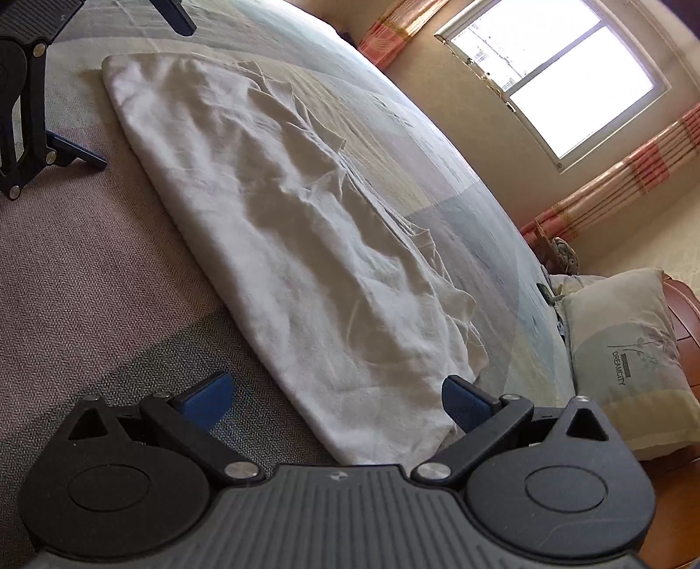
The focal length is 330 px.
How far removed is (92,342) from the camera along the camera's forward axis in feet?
0.360

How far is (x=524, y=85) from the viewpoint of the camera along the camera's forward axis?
1.697 meters

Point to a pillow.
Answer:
(630, 355)

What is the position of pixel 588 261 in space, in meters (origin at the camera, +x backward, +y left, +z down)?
(-1.846, -1.812, -0.291)

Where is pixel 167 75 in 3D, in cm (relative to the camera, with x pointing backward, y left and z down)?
(-21.7, 15.9, -20.9)

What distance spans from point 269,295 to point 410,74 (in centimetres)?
253.5

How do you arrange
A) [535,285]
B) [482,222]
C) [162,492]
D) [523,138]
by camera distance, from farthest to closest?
[523,138] > [535,285] > [482,222] > [162,492]

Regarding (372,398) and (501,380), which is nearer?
(372,398)

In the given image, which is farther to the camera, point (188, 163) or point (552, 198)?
point (552, 198)

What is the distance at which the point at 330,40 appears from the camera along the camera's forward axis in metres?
0.876

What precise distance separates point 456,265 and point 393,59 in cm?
236.8

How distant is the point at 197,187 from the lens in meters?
0.181

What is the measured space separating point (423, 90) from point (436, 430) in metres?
2.501

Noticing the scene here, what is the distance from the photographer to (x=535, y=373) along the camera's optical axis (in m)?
0.445

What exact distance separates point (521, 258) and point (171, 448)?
3.365ft

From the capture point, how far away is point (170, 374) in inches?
5.04

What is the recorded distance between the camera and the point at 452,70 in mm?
1837

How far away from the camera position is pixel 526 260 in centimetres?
96.2
